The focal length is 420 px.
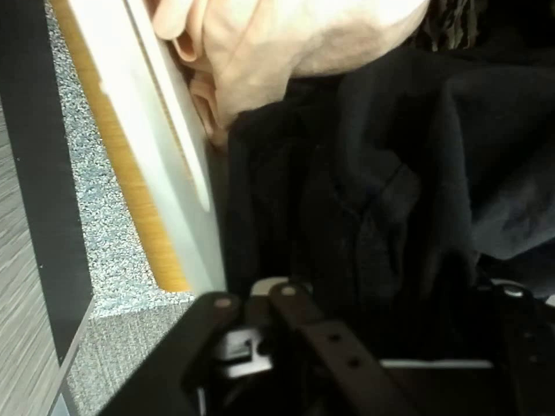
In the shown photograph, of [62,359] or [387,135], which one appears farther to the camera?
[62,359]

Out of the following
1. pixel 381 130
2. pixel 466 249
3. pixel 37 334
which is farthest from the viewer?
pixel 37 334

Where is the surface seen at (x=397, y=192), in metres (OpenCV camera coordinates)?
(0.039, -0.005, 0.137)

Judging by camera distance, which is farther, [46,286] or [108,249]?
[108,249]

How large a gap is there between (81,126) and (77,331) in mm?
420

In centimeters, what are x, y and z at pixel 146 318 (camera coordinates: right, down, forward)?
(-31.5, 26.8, 104.0)

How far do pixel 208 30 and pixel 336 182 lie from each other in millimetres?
84

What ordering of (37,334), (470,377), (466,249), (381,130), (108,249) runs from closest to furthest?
(470,377)
(466,249)
(381,130)
(37,334)
(108,249)

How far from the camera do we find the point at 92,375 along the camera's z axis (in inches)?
42.59

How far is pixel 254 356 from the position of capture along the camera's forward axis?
11.5 cm

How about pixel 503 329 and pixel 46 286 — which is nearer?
pixel 503 329

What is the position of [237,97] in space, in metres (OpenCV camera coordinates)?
(-0.018, -0.051, 0.197)

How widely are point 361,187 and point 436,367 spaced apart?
62 millimetres

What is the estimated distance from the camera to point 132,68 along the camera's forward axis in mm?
100

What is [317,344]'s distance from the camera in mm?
92

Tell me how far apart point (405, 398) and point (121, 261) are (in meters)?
0.975

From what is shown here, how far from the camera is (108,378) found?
3.575 ft

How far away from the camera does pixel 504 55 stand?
0.204 m

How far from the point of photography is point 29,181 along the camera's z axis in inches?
27.56

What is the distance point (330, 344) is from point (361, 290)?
0.152 feet

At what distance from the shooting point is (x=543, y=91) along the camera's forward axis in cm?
14.7

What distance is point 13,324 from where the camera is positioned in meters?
0.609

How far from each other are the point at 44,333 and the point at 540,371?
2.606ft
